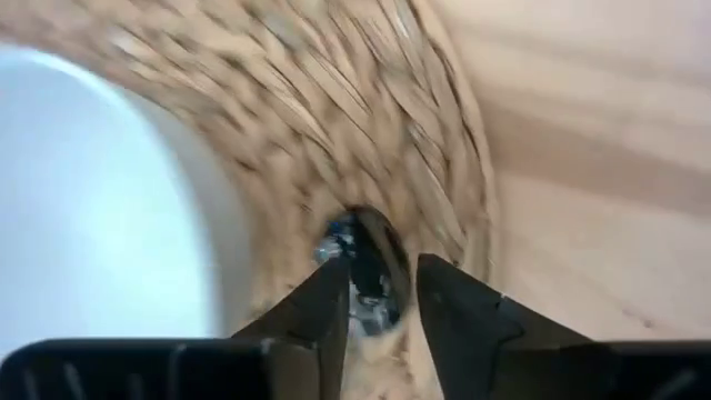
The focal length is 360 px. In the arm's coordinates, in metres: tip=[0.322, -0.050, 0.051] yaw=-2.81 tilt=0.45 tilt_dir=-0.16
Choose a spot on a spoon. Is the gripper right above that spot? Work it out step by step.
Spoon: at (364, 277)
Spot straight below the gripper: (420, 231)
Gap right in the picture ~ -0.021 m
Gap up in the picture ~ -0.020 m
Picture right, in the arm's axes = (cos(yaw), sin(yaw)) = (cos(-2.81), sin(-2.81)) = (-0.946, -0.326)
Picture up, in the arm's axes = (-sin(yaw), cos(yaw)) = (0.326, -0.946)
Move = gap right * picture right + gap up * picture up = -0.021 * (-0.946, -0.326) + (-0.020) * (0.326, -0.946) = (0.013, 0.026) m
Goal = tip + move = (0.322, -0.050) + (0.013, 0.026) = (0.335, -0.024) m
Distance to move = sqrt(0.013**2 + 0.026**2) = 0.029 m
Lined up (within 0.02 m)? 0.029 >= 0.02, so no
